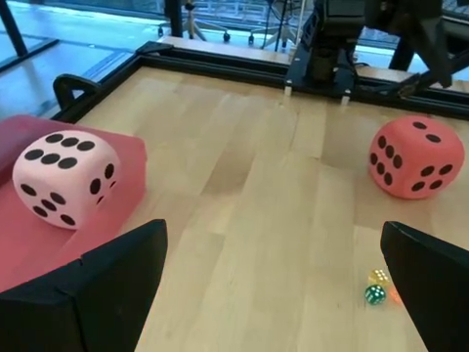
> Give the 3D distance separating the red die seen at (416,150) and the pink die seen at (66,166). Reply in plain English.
approx 0.328 m
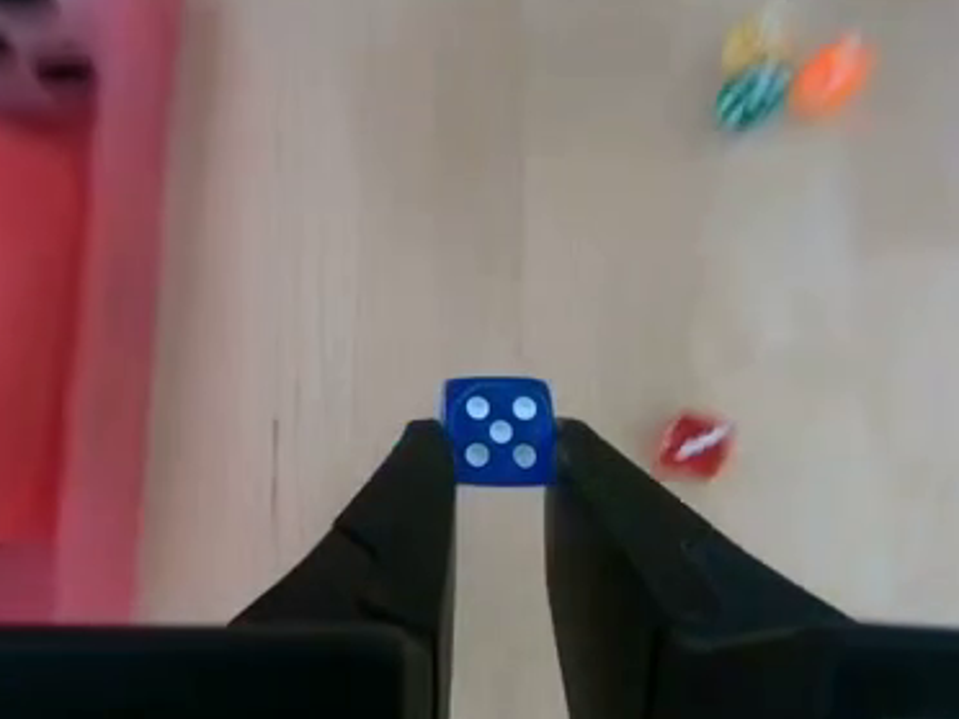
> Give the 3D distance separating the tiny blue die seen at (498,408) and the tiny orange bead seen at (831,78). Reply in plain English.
approx 0.200 m
